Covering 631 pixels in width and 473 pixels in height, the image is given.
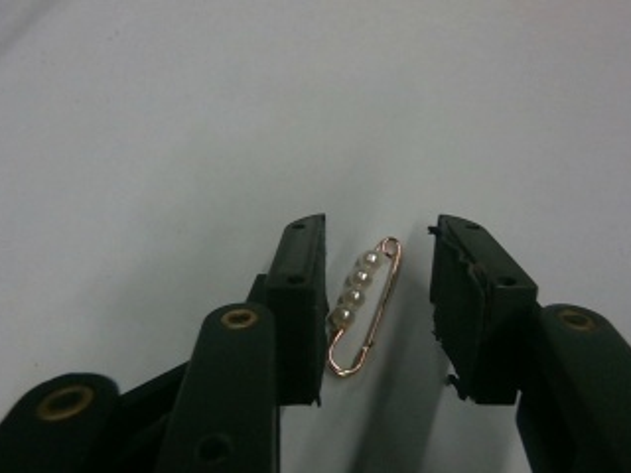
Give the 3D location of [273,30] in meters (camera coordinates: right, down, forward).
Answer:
(-0.015, -0.074, 0.155)

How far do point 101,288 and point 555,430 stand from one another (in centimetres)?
10.9

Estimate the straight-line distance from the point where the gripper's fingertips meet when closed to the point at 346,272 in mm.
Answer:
9

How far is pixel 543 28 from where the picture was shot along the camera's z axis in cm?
15.0

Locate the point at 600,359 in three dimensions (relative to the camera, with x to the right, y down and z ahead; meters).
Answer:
(0.041, 0.018, 0.058)

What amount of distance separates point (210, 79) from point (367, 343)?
0.334 ft

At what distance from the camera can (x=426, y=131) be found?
0.438 feet

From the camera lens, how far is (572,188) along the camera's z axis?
0.401 ft

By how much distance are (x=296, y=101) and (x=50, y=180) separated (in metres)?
0.079

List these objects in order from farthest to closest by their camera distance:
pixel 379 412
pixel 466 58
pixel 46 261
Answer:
pixel 466 58, pixel 46 261, pixel 379 412

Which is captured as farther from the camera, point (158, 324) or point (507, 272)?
point (158, 324)

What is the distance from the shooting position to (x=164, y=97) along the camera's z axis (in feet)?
0.474

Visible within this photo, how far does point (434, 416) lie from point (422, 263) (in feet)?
0.127

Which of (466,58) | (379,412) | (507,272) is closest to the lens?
(507,272)

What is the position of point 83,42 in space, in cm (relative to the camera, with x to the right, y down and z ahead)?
(-8.2, -6.9, 15.7)

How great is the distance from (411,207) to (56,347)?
0.329ft

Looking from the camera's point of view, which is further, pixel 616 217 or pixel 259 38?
pixel 259 38

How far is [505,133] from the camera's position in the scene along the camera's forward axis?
132 millimetres

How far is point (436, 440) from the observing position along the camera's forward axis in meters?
0.097

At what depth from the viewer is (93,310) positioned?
115 millimetres

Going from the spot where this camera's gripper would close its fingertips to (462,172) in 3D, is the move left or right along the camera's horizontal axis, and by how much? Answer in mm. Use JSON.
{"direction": "right", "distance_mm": 28}

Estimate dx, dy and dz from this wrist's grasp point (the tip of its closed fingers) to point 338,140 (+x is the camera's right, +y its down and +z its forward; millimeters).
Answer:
(-9, -37, 21)

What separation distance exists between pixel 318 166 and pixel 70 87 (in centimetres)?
9.0

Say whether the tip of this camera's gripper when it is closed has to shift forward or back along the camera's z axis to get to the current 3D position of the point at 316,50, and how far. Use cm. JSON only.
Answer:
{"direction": "forward", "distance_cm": 3.7}

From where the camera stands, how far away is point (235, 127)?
0.138m

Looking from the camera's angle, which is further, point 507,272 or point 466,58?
point 466,58

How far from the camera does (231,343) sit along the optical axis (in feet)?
0.213
